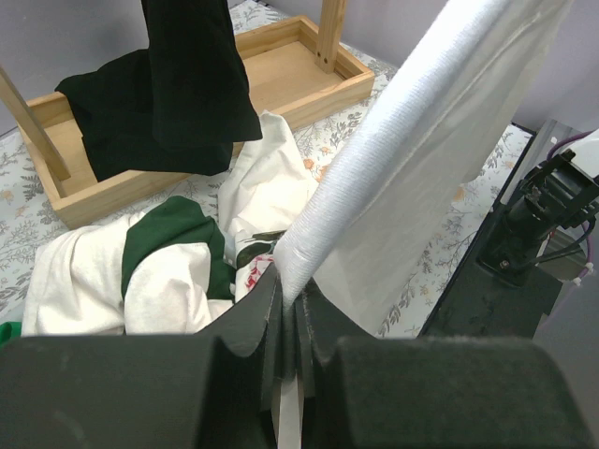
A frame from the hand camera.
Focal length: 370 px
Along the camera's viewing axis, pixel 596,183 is 422 mm out.
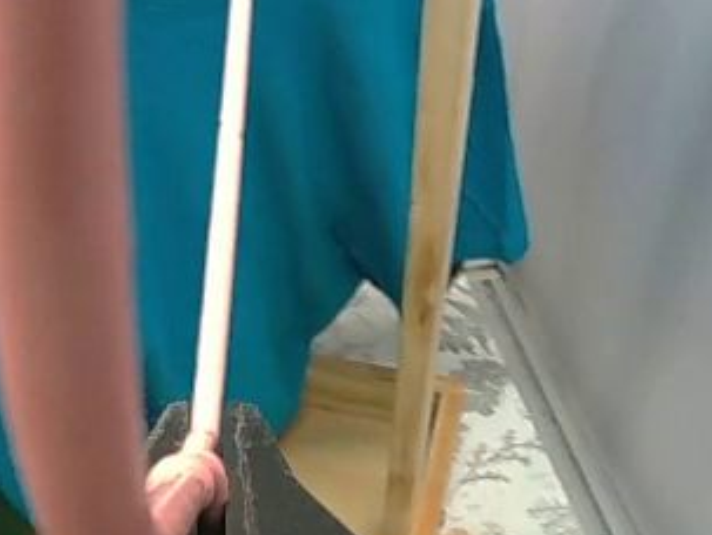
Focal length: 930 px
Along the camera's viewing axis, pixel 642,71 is 599 mm out.
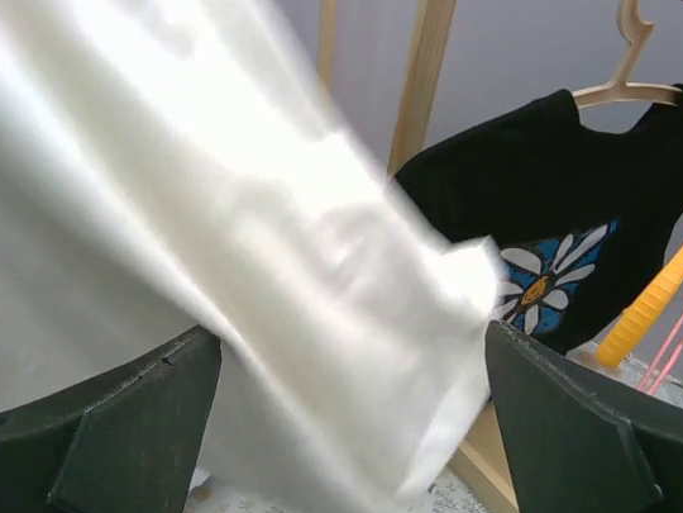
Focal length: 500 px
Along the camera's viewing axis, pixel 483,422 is 677 mm out.
